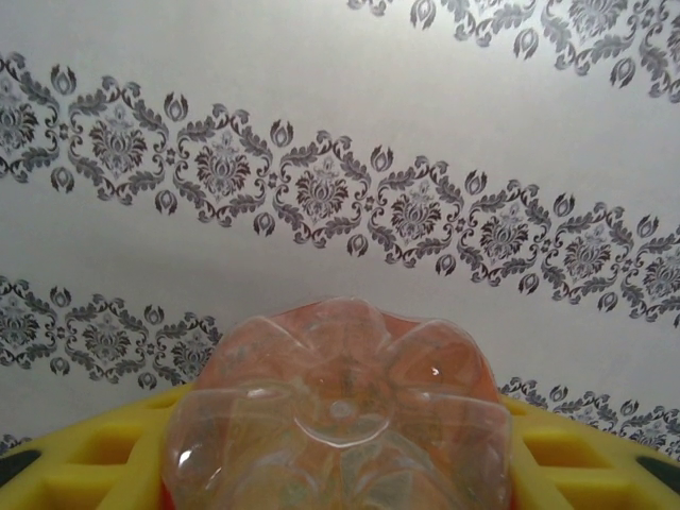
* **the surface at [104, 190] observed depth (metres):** 0.247
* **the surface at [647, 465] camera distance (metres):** 0.061
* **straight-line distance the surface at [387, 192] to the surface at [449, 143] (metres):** 0.046
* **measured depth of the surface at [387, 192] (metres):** 0.255
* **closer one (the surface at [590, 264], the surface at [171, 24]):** surface at [171, 24]
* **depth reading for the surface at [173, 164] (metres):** 0.244
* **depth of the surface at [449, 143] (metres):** 0.245
